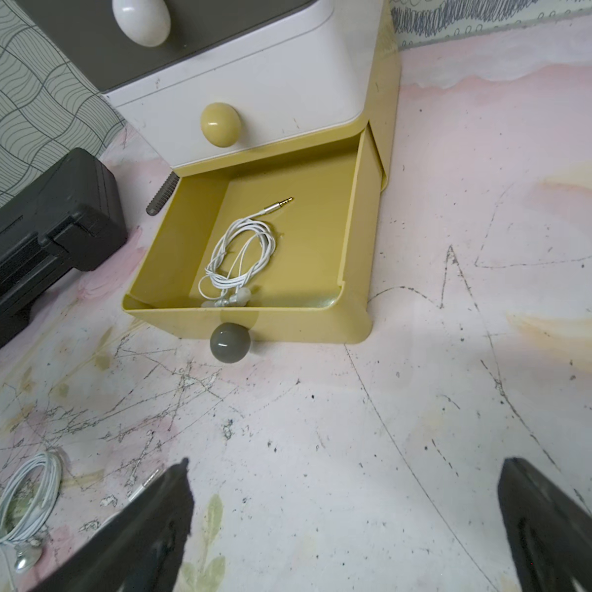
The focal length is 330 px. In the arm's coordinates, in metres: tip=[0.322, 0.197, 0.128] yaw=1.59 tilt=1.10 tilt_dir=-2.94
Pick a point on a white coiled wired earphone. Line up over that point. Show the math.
White coiled wired earphone: pixel (239, 257)
Spot straight below the gripper: (415, 506)
Offset right in the image ≈ -0.149 m
Offset up in the image ≈ 0.199 m
Image right, in the arm's axes = (cos(yaw), sin(yaw)) = (cos(1.59), sin(1.59)) = (-0.019, 1.000)
Image up, in the arm's axes = (-sin(yaw), cos(yaw)) = (-1.000, -0.019)
Move = offset right · image right + offset up · image up = -0.149 · (-0.019, 1.000) + 0.199 · (-1.000, -0.019) = (-0.196, -0.153) m
Target = tip + move = (0.322, 0.197) + (-0.196, -0.153) = (0.126, 0.044) m
Distance to move = √((-0.196)² + (-0.153)²) = 0.249 m
Lined up before moving (within 0.02 m)? 0.249 ≥ 0.02, so no
